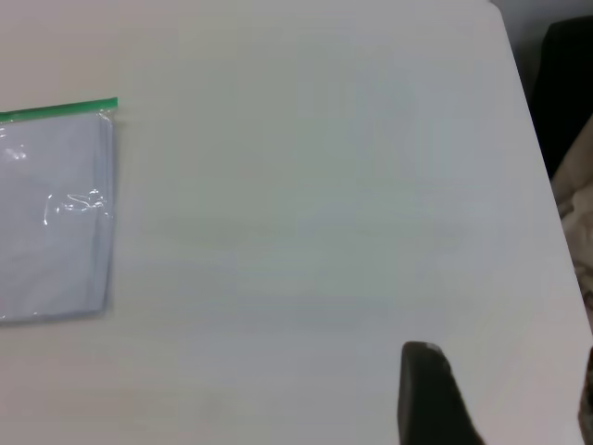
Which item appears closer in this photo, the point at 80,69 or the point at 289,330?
the point at 289,330

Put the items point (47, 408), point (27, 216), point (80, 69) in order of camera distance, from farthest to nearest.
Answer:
1. point (80, 69)
2. point (27, 216)
3. point (47, 408)

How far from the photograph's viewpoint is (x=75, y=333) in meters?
0.486

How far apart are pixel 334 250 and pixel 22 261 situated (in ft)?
0.939

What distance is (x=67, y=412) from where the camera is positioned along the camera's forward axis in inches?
17.81

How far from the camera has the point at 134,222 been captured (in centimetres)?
54.3

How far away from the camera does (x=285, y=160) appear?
0.587 meters

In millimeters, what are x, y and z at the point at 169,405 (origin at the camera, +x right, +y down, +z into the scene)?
(-99, 144, 458)

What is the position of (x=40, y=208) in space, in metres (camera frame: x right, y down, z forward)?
(-0.241, -0.018, 0.546)

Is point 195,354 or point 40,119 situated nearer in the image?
point 195,354

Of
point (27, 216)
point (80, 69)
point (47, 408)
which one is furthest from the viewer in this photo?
point (80, 69)

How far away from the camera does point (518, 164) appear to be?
23.43 inches

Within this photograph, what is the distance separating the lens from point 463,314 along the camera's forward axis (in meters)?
0.506

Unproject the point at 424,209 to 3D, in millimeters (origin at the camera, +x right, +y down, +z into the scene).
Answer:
(133, -18, 563)

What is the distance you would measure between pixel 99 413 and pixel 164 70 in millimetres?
381

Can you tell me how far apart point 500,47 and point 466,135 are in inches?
6.04

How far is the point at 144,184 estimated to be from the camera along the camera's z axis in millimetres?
565

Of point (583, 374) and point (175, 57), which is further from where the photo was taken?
point (175, 57)

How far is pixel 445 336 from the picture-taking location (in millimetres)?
496

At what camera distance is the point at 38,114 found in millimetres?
604

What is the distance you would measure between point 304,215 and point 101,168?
0.210 metres

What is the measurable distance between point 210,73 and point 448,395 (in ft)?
1.961

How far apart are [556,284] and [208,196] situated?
1.115ft
